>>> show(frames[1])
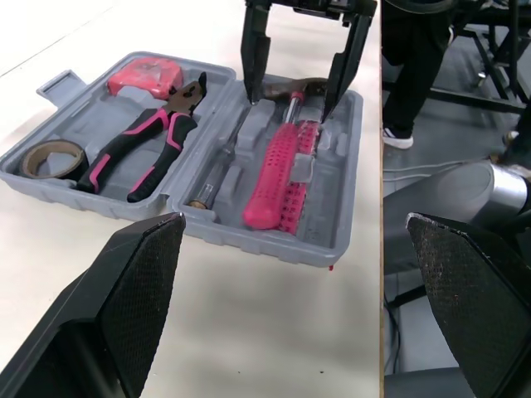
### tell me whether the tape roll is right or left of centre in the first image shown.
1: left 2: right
1

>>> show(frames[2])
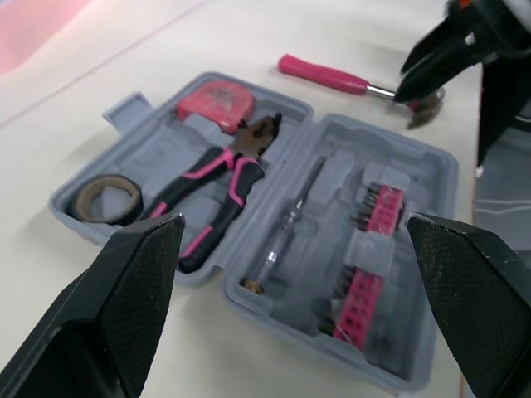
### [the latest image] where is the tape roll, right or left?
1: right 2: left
2

